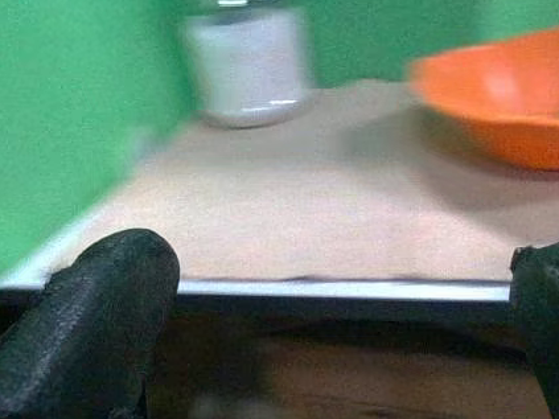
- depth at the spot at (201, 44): 481 mm
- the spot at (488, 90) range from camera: 422 mm
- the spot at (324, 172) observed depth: 402 mm
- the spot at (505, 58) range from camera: 428 mm
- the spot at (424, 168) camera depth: 377 mm
